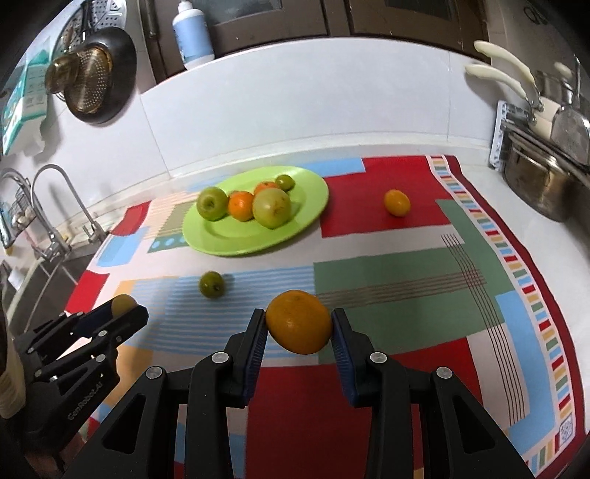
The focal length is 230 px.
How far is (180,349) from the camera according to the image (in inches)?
7.34

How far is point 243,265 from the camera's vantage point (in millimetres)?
255

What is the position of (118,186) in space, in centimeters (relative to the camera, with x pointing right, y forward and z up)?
(-44.4, 41.3, 16.6)

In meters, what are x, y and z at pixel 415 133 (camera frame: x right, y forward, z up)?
(0.225, 0.353, 0.231)

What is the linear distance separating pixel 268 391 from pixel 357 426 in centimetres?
7.3

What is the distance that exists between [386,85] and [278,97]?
18.9 cm

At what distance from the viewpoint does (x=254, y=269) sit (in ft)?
0.81

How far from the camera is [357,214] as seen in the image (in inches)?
11.33

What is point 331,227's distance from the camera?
0.912 feet

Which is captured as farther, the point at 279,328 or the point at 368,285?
the point at 368,285

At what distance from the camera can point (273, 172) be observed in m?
0.38

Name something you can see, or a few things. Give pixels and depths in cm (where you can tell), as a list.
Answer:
- counter (545, 236)
- small green fruit (212, 284): 21.4 cm
- green plate (228, 245): 26.4 cm
- small orange (397, 203): 25.8 cm

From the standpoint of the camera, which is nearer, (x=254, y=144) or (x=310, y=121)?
(x=310, y=121)

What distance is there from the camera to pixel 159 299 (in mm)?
236

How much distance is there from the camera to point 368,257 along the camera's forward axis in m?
0.23

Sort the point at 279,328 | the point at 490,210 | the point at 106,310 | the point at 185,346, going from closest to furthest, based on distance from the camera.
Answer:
the point at 279,328
the point at 106,310
the point at 185,346
the point at 490,210

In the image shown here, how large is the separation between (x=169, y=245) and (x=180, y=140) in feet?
0.71

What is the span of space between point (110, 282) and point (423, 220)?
1.565 ft
